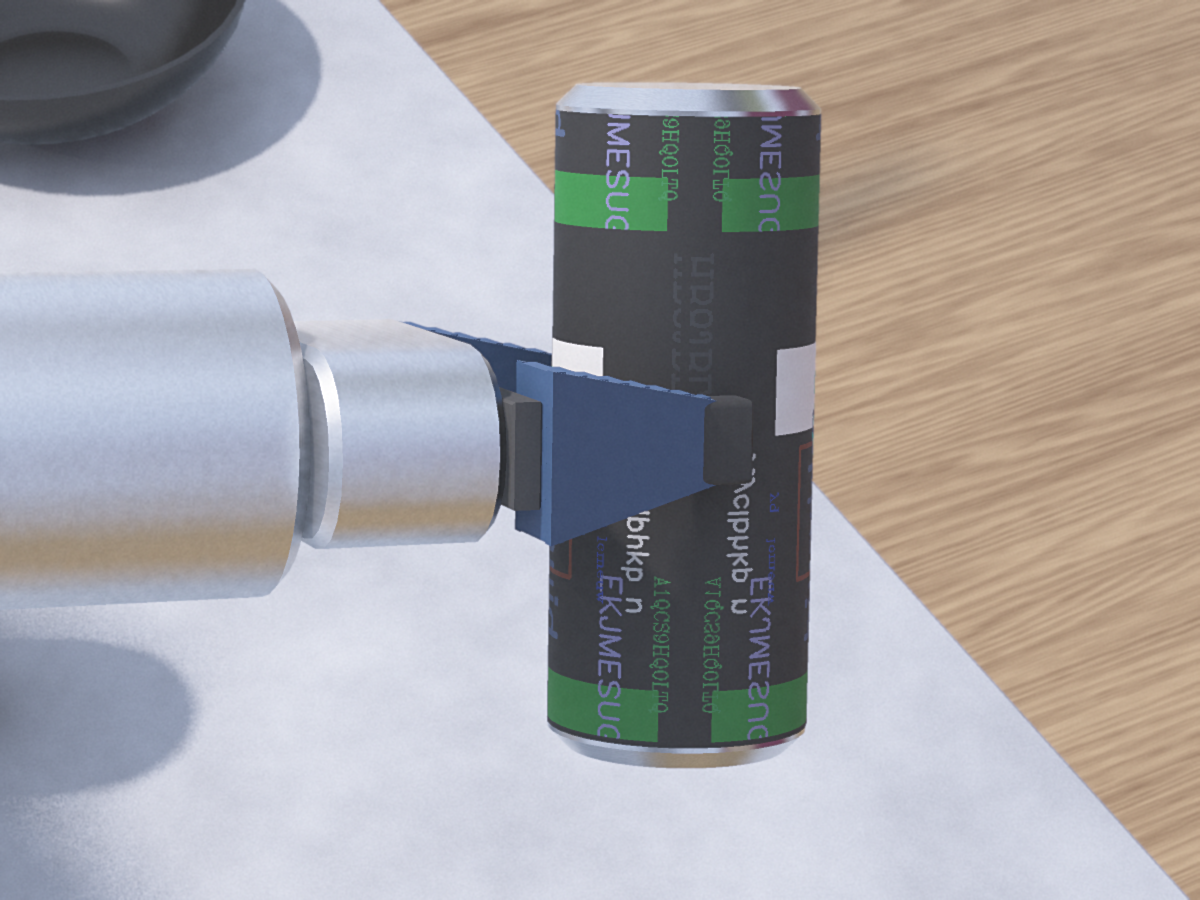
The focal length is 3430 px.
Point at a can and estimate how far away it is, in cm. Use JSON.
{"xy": [693, 315], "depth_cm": 66.4}
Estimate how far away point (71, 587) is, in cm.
63.4
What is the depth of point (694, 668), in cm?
67.4
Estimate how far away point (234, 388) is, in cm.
63.0
